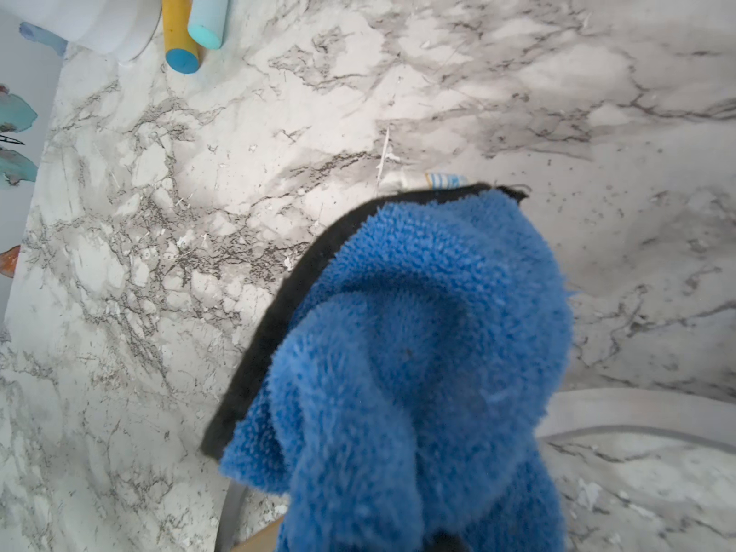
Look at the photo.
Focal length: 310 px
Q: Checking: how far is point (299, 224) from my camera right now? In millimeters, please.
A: Roughly 209mm.
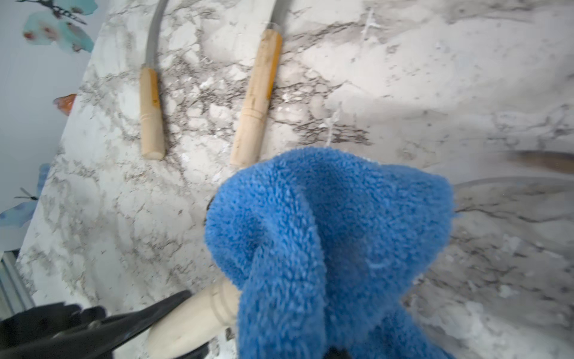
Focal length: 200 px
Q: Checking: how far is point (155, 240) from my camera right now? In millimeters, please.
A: Roughly 240mm.
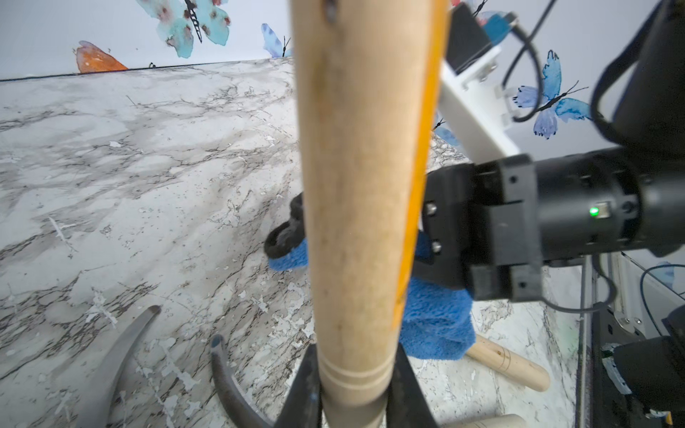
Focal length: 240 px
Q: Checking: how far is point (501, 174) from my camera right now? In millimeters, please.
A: Roughly 104mm.
